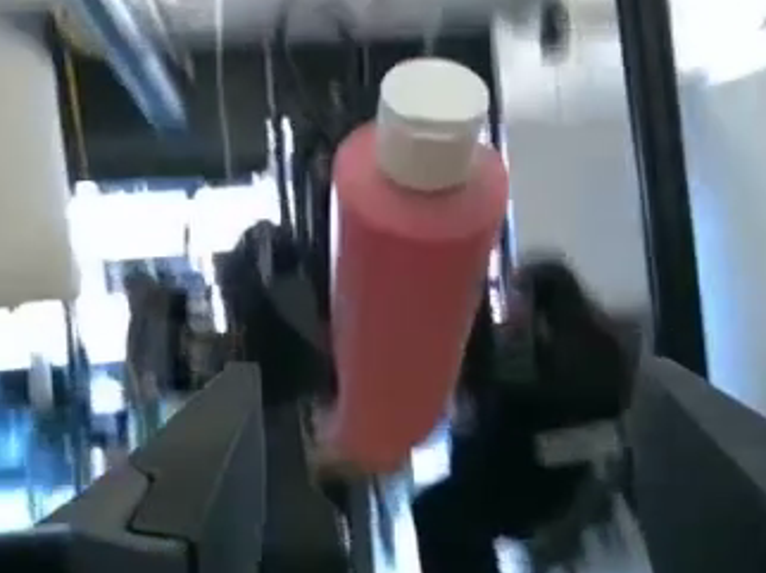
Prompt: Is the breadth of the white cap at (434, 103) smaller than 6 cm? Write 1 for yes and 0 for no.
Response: 1

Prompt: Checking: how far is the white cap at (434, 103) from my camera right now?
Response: About 0.187 m

